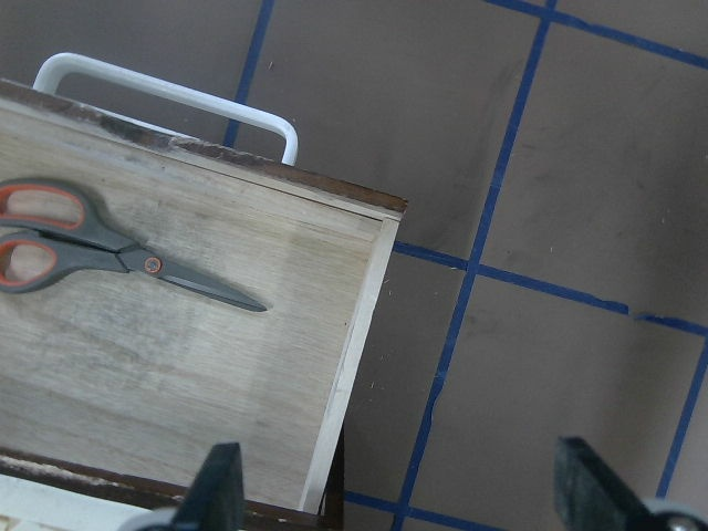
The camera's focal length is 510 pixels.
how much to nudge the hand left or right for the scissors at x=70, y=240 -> Left by 20.6 cm
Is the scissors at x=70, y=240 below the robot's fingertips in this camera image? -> No
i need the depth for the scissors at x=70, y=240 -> 34.5 cm
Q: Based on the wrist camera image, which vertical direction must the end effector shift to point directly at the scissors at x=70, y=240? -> Up
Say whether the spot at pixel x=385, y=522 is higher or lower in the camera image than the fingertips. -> Lower
